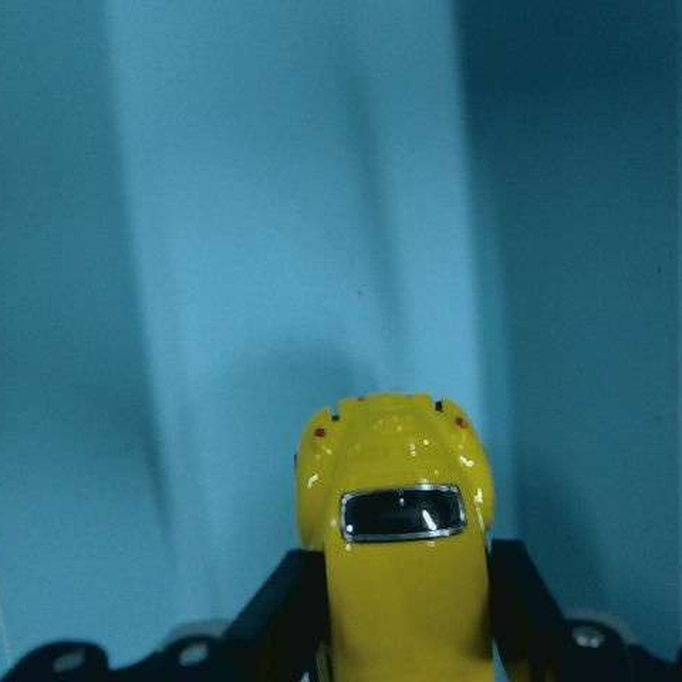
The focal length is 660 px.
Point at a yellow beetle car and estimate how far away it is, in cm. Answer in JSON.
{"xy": [395, 496], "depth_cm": 14.3}
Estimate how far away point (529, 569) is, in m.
0.14
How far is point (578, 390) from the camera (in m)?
0.20
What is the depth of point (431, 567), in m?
0.14
